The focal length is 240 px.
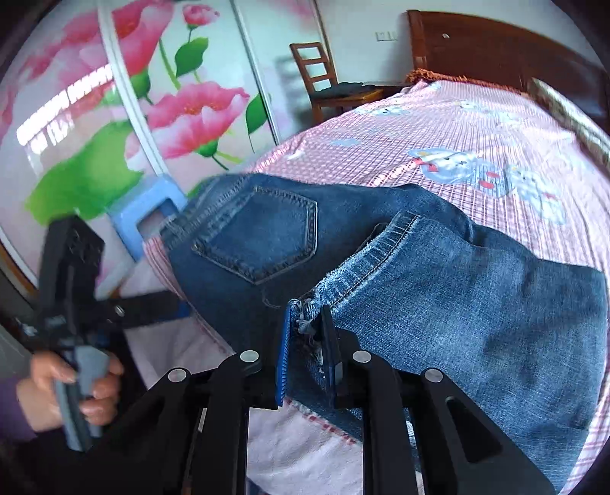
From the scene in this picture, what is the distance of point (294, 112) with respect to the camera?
1.463 meters

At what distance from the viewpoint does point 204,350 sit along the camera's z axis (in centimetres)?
20.5

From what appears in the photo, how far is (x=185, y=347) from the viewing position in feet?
0.700

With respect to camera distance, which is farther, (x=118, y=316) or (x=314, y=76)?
(x=314, y=76)

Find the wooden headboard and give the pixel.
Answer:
(496, 50)

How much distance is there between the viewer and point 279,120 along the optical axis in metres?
1.425

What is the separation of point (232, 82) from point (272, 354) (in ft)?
5.046

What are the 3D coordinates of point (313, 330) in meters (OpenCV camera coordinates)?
(0.005, 0.038, 0.116)

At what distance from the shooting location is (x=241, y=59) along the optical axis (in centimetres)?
104.4

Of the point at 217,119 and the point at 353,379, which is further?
the point at 217,119

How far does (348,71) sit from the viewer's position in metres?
1.559

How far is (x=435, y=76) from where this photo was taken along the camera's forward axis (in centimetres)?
85.4

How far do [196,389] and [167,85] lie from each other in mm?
1395

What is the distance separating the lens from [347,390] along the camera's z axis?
0.066m

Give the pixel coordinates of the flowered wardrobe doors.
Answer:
[95, 126]

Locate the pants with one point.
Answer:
(439, 274)

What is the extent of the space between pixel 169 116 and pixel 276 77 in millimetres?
772

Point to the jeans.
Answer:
(458,274)

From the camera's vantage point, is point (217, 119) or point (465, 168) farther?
point (217, 119)

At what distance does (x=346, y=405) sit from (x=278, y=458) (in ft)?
0.412

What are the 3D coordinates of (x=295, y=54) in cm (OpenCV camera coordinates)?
(-5.3, -122.1, 104.0)
